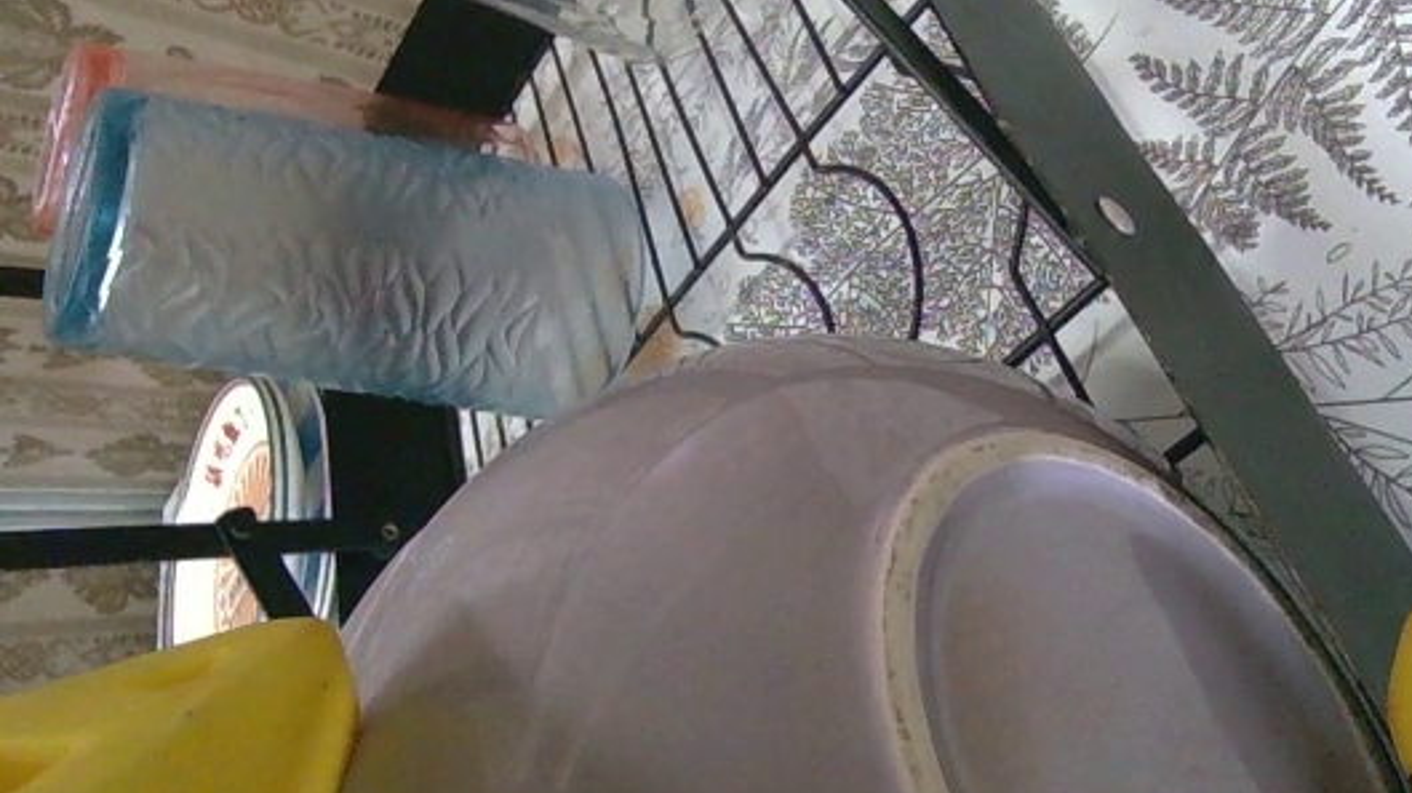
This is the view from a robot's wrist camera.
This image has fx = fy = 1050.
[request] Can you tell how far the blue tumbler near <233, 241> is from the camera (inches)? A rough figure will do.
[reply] around 10 inches
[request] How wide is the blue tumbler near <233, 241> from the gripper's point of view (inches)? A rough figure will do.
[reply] around 3 inches
